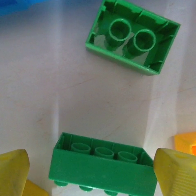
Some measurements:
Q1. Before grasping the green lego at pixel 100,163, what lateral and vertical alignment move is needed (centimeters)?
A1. Right by 0.5 centimetres, down by 0.1 centimetres

